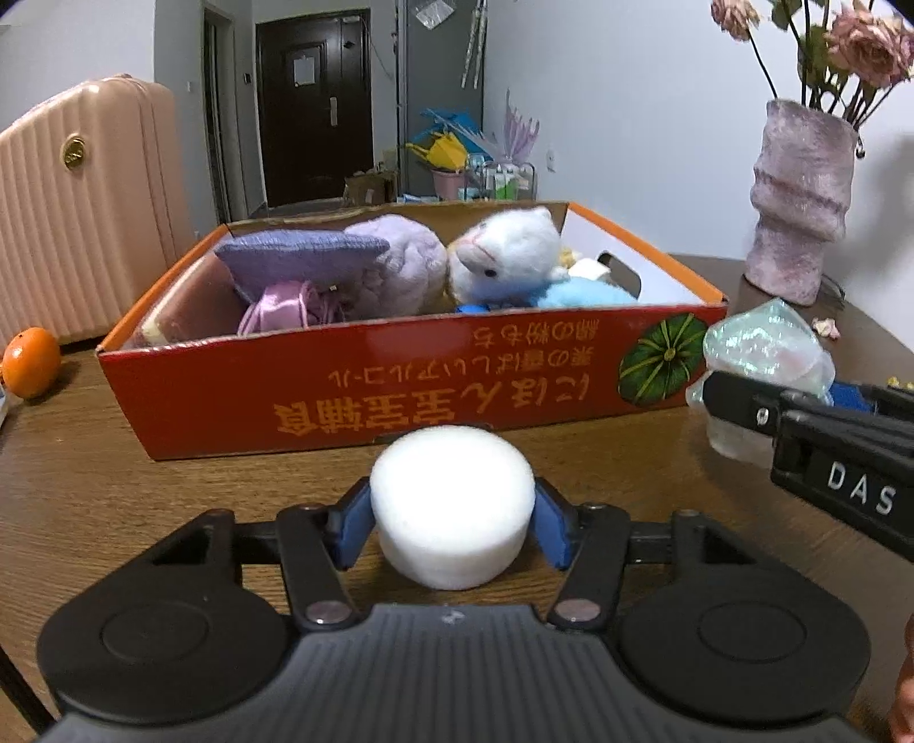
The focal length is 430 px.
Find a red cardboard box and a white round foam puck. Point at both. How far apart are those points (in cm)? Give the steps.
Red cardboard box: pixel (353, 383), depth ≈ 18.3 cm
White round foam puck: pixel (452, 491), depth ≈ 13.3 cm
Gap across the image ≈ 5.5 cm
Depth gap = 18.3 - 13.3 = 5.0 cm
Distance = √(gap across the image² + depth gap²) = √(5.5² + 5.0²) = 7.4 cm
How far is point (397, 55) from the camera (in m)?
2.115
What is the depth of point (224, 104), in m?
2.721
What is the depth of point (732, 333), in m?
0.144
